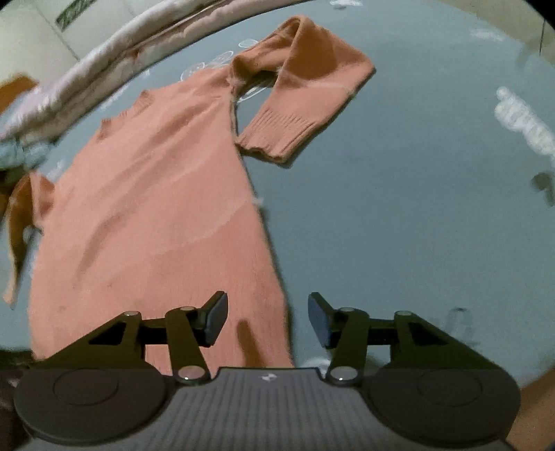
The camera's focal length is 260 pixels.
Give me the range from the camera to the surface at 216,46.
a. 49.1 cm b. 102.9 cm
a
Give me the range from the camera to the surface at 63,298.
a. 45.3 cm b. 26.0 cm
b
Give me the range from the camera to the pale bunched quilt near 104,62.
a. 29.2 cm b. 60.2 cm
b
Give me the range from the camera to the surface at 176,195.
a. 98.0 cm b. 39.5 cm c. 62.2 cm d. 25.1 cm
d
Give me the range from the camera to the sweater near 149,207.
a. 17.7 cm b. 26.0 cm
b
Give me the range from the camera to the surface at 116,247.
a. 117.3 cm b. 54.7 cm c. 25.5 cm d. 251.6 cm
c
